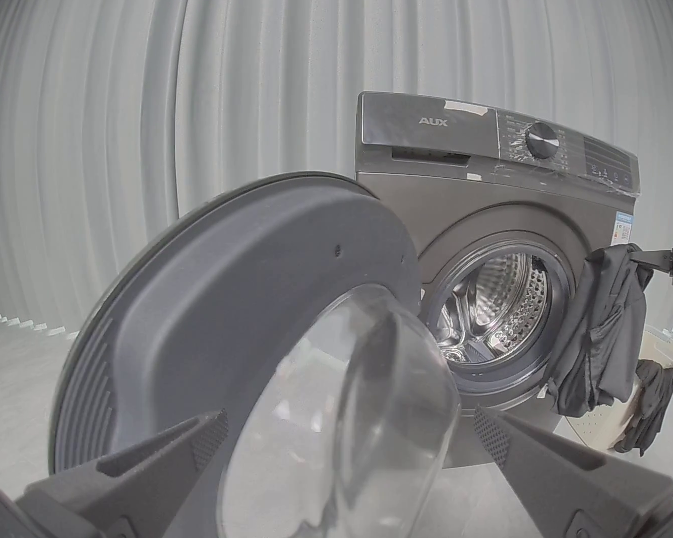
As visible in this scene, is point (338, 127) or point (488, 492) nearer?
point (488, 492)

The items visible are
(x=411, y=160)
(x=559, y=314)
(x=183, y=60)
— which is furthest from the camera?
(x=183, y=60)

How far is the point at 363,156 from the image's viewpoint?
1.235ft

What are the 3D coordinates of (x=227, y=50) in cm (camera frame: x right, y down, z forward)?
(-39.0, -78.1, 73.3)

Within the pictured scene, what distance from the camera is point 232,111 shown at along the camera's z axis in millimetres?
810

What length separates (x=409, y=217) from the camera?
397 millimetres

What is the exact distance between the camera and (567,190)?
1.164 ft

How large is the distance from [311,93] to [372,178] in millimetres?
638

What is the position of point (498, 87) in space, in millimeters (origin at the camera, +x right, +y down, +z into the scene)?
(583, -672, 745)

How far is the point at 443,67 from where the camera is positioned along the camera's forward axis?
749 mm

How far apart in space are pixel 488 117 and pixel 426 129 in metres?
0.11

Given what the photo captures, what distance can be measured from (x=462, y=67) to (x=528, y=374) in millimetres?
977

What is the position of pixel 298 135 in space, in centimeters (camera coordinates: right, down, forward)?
(-13.2, -46.1, 84.4)

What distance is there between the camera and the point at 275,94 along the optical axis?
0.80 metres

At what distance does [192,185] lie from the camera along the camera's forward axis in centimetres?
87.4

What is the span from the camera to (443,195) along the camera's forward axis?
381 mm

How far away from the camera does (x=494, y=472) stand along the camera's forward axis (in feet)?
1.78

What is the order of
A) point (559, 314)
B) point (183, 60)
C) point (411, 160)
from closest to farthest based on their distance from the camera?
point (411, 160) → point (559, 314) → point (183, 60)

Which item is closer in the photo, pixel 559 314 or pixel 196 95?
pixel 559 314

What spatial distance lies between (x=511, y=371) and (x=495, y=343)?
0.870 feet

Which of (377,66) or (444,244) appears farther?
(377,66)

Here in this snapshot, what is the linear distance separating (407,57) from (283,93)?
44.4 centimetres

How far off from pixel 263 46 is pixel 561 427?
1703 millimetres
